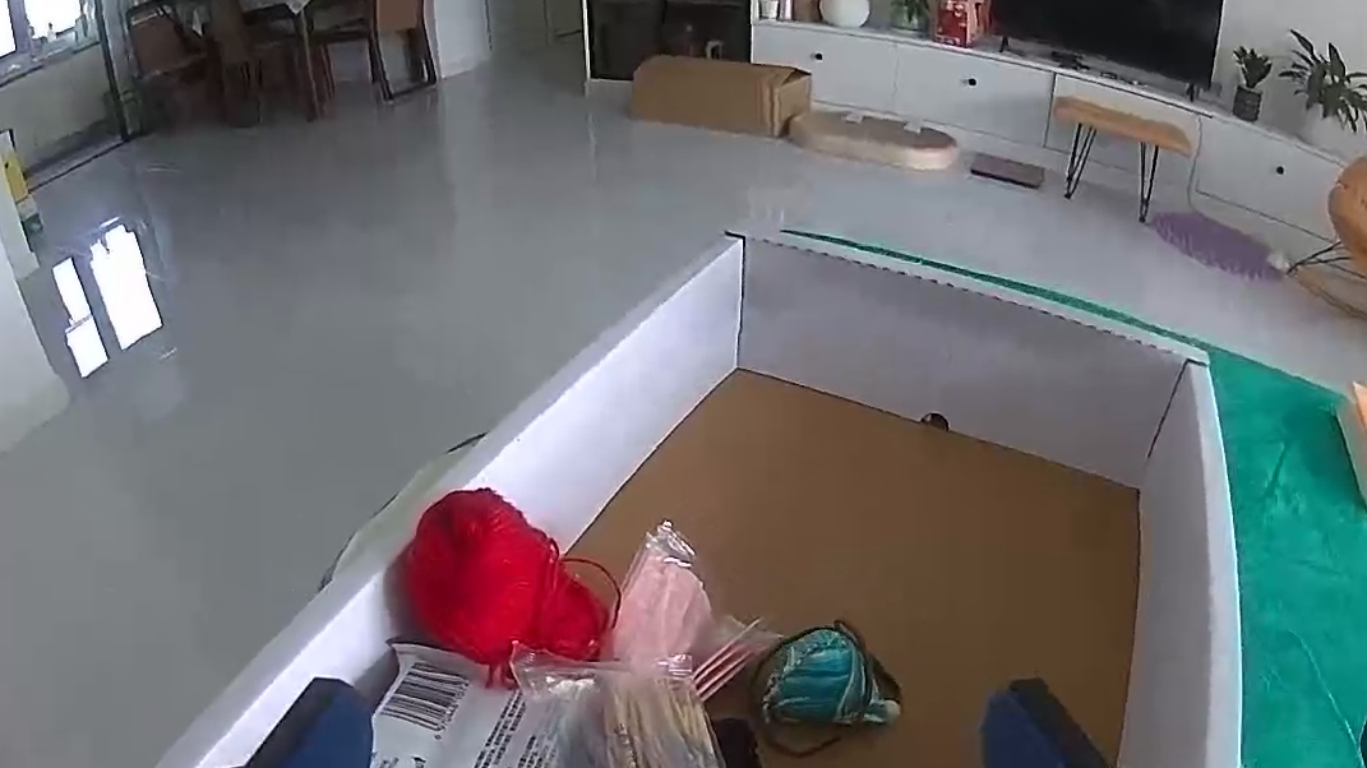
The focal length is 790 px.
Is the white box located at column 1191, row 561 positioned on the right or on the left of the red yarn ball, as seen in the image? Format: JSON
Answer: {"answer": "right"}
How far should the red yarn ball located at column 494, row 573 move left/right, up/down and forward/back, in the camera's frame, to reach where the teal pouch located at column 820, row 675 is? Measure in cm. Positive means right and down and forward. Format: JSON
Answer: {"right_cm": 12.6, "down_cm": 4.9, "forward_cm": 4.3}
Looking through the camera, how would the white box located at column 1191, row 561 have to move, left/right, up/down and forward/back, to end up at the pink packet located at column 673, row 598? Measure in cm. Use signs: + is right and down and forward. Format: JSON
Answer: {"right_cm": -23.0, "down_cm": 1.5, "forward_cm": 4.5}
